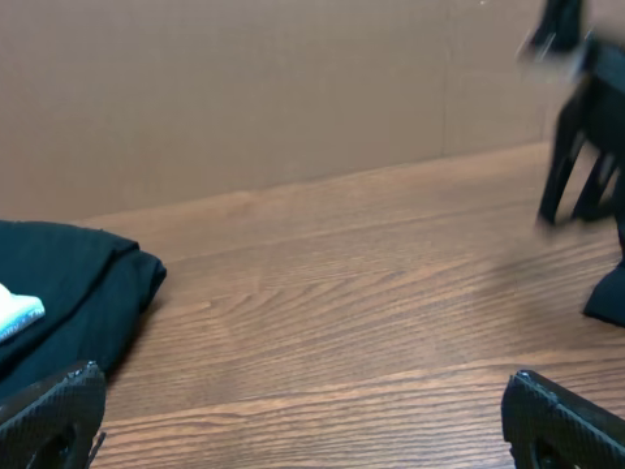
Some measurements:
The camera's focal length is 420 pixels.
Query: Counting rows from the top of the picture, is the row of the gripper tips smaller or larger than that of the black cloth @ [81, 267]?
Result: Larger.
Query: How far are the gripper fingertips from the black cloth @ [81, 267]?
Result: 31.3 centimeters.
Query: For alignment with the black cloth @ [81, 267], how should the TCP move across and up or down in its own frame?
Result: 18.6 centimeters left; 10.4 centimeters down.
